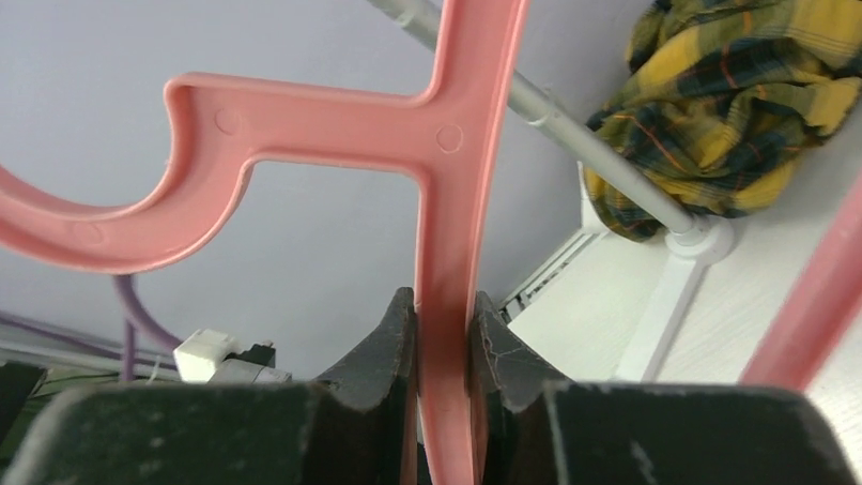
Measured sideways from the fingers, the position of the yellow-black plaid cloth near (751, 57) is 243mm right.
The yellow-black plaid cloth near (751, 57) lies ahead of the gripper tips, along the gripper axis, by 270mm.
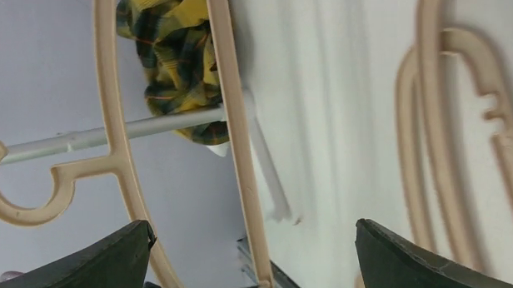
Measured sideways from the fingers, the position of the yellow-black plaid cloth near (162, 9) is 124mm left.
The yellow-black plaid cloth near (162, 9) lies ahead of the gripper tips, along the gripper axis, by 407mm.
